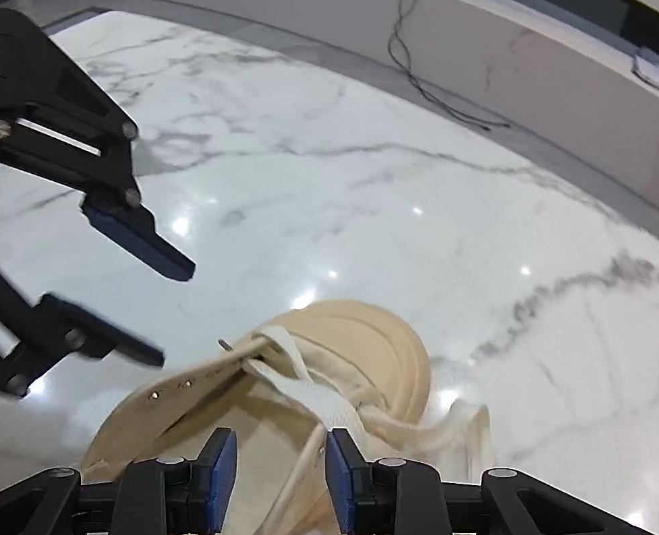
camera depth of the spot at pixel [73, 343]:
162 mm
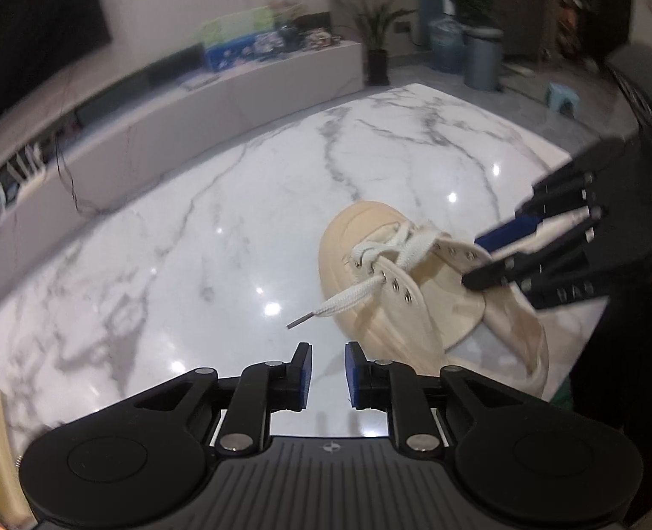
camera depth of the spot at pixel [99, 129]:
1164 mm
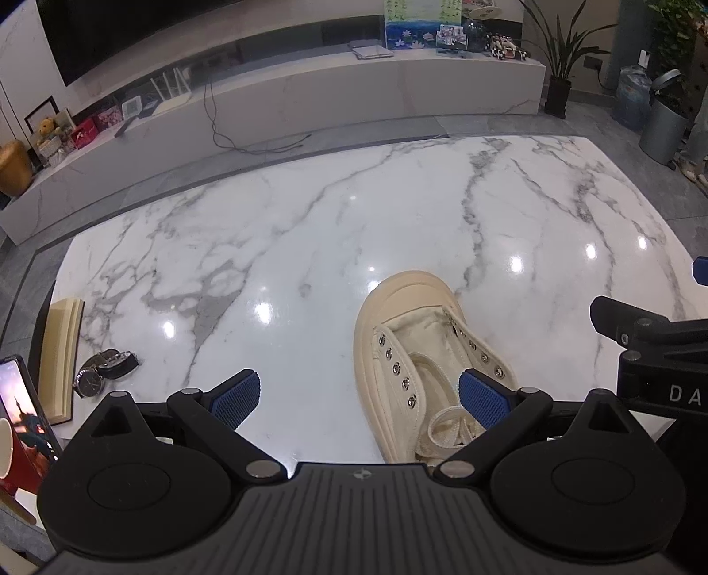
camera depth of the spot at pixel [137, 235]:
478 mm
